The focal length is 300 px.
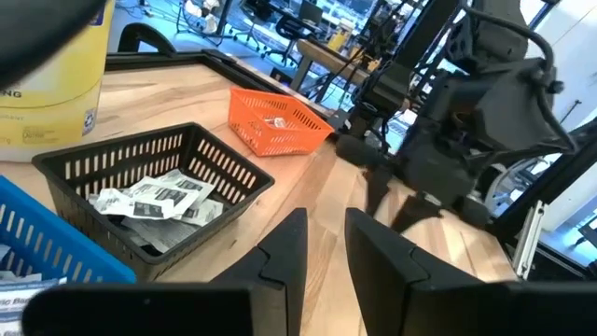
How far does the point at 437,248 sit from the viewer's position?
0.470m

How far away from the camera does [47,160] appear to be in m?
0.202

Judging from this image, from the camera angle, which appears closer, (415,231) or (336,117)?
(415,231)

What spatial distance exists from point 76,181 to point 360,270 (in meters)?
0.237

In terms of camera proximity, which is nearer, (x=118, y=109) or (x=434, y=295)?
(x=434, y=295)

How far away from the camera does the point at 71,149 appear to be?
0.719 ft

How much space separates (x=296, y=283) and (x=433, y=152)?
0.253 m

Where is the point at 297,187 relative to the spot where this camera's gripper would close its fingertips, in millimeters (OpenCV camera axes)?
(-15, 4, 322)

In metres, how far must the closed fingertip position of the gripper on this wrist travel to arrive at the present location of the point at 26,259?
0.184

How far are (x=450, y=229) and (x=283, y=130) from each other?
1.199 feet

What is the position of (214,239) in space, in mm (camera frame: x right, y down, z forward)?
(-83, 66, 290)

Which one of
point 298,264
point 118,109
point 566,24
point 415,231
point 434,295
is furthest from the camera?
point 566,24

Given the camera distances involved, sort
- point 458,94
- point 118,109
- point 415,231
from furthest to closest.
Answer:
point 415,231 > point 118,109 > point 458,94

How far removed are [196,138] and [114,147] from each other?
9.2cm

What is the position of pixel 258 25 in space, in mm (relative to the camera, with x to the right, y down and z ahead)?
(-520, -1815, 3758)

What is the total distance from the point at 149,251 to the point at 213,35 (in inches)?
164.54

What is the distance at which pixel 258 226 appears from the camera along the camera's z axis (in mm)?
331

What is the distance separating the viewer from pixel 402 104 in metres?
0.566

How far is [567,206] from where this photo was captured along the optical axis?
357.2cm

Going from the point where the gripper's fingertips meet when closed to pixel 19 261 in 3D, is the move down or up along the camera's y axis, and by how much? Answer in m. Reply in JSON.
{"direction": "down", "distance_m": 0.034}

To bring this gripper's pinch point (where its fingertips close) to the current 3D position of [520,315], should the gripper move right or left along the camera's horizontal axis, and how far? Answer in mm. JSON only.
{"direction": "right", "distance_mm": 16}

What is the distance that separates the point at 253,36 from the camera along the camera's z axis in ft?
12.475

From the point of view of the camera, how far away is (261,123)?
423mm

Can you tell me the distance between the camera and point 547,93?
0.772ft

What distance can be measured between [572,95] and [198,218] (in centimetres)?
415.7

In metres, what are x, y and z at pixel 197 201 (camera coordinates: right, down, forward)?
(-0.103, 0.030, 0.302)
